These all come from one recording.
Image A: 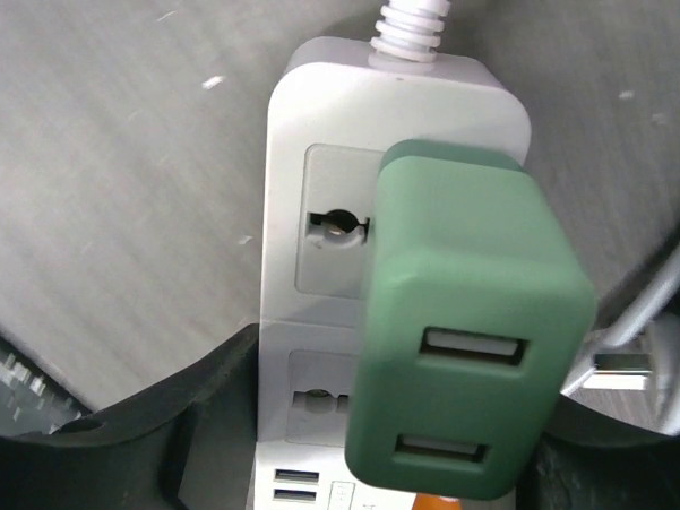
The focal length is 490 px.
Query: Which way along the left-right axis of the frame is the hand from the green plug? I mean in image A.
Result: left
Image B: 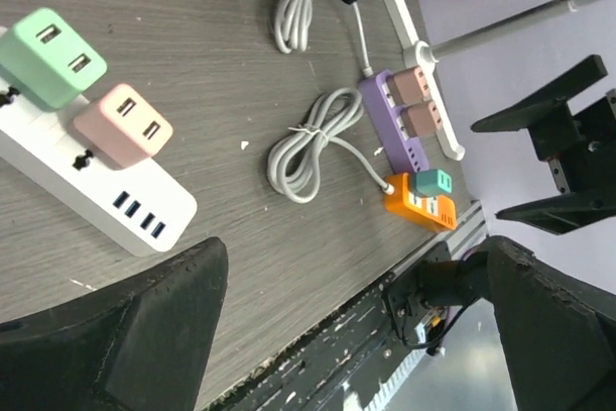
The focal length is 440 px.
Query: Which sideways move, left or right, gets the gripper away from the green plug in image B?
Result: right
